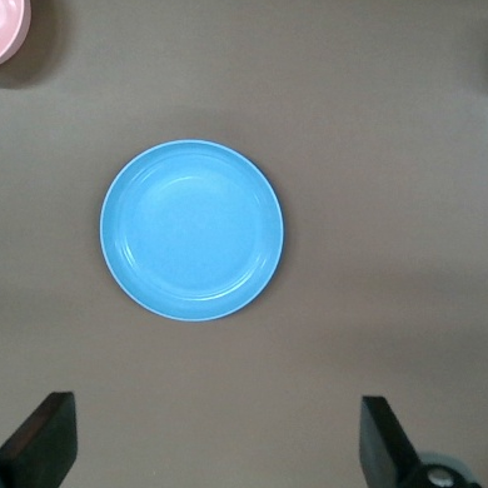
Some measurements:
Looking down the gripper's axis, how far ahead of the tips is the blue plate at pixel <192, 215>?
15.0 inches
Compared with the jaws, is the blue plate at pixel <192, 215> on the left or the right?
Left
